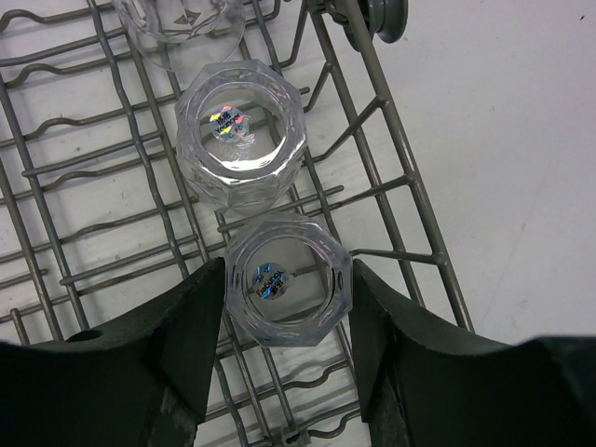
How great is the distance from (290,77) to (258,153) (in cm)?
10.1

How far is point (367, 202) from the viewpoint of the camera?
216mm

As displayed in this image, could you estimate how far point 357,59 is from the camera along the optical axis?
21.9 cm

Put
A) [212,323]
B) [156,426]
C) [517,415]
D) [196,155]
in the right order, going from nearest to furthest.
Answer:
[517,415] → [156,426] → [212,323] → [196,155]

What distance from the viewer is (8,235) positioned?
188 millimetres

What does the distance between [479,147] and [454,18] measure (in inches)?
3.34

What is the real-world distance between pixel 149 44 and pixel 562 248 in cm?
27.9

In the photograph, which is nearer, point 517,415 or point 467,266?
point 517,415

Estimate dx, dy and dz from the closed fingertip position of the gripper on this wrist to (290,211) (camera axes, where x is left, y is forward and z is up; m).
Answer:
(0.000, 0.058, 0.033)

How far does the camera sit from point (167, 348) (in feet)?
0.231

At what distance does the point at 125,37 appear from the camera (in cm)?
19.8

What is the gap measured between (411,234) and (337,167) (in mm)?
60

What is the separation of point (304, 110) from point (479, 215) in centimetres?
12.6

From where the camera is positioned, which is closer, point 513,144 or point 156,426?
point 156,426

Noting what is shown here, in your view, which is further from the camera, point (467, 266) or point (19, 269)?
point (467, 266)

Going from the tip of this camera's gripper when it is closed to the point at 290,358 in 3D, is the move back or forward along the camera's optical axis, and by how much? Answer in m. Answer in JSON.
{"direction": "forward", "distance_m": 0.055}

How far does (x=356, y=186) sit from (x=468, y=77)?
10.4 cm

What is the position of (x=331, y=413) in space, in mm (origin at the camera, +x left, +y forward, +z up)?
(-15, 203, -105)

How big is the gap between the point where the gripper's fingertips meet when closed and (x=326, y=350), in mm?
77

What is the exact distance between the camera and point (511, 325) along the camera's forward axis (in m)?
0.226

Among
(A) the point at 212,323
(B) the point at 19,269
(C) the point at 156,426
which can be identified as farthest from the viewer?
(B) the point at 19,269

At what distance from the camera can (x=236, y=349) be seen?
0.196 metres

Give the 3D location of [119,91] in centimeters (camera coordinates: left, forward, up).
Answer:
(9.8, 19.1, 7.2)

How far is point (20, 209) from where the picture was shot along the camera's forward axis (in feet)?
0.619

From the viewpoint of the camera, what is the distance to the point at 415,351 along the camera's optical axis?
6.4cm

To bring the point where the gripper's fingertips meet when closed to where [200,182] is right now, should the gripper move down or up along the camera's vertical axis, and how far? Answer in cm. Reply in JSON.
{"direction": "up", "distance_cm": 4.2}

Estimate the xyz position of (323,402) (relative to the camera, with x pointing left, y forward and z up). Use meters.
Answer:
(-0.011, 0.204, -0.100)
